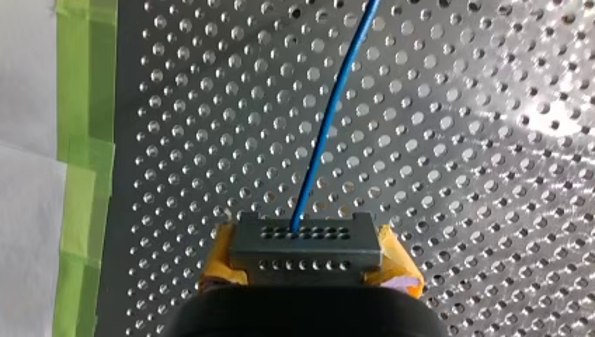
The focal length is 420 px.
The depth of the spot at pixel (430, 93) is 30.1 cm.
The distance from the camera to the perforated table at pixel (493, 211) is 31.2 cm.
As for the connector at pixel (306, 239) and the spot at pixel (177, 115), the farther away is the spot at pixel (177, 115).
Depth-wise, of the spot at pixel (56, 186) and the spot at pixel (390, 273), the nearer is the spot at pixel (390, 273).
Of the two, the spot at pixel (152, 187) and the spot at pixel (546, 84), the one nearest the camera is the spot at pixel (546, 84).
